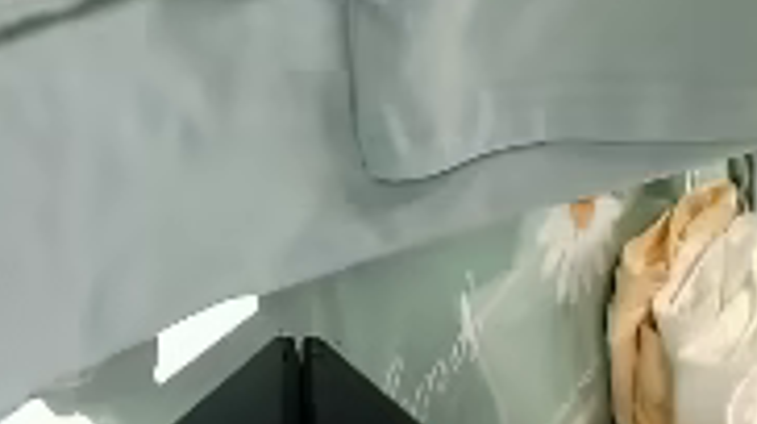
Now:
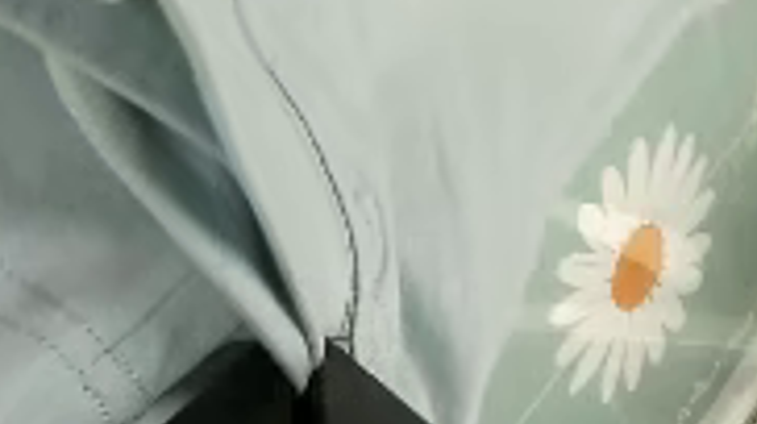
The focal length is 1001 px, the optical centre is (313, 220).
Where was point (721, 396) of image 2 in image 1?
out of view
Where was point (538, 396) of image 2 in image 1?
out of view
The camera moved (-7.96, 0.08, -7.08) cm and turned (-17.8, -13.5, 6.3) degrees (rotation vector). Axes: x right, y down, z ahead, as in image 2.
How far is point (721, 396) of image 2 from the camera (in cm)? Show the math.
Same point in image 1: out of view, so can't triangulate
Estimated depth ≈ 52.1 cm
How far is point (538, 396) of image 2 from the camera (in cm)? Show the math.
Same point in image 1: out of view, so can't triangulate
Estimated depth ≈ 39.9 cm
